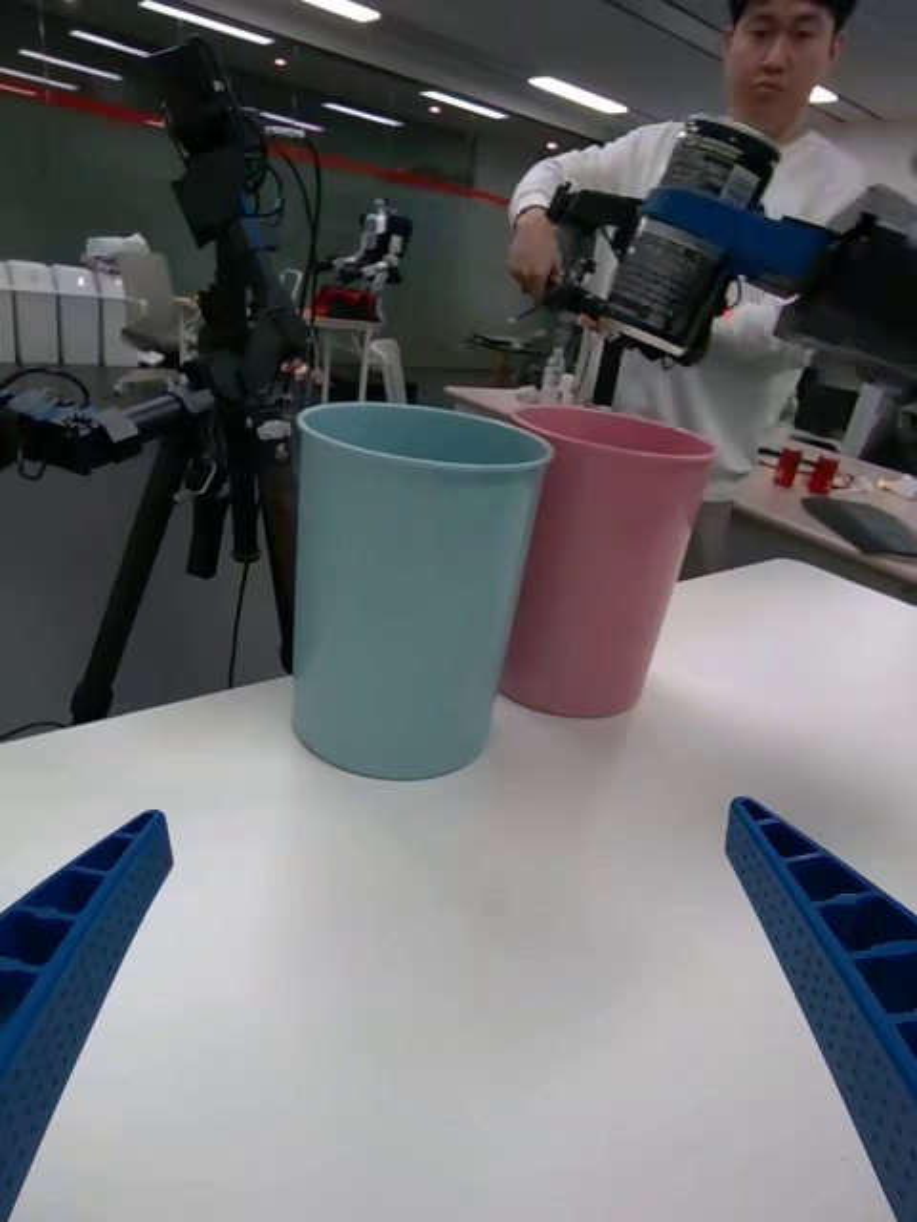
Question: What's the straight distance from the pink bin at (x=612, y=527) over to the can at (x=667, y=291)?
Answer: I get 153 millimetres.

Question: how long is the thing, the light blue bin at (x=411, y=558)
Answer: Looks like 257 millimetres.

Question: Estimate the distance from the camera to the pink bin at (x=612, y=527).
Answer: I'd estimate 517 millimetres.

Question: Teleop here, how wide is the light blue bin at (x=411, y=558) so I can set the jaws?
Answer: Looks like 133 millimetres.

Question: At what distance from the camera does the can at (x=667, y=291) appear?
Answer: It's roughly 438 millimetres from the lens.

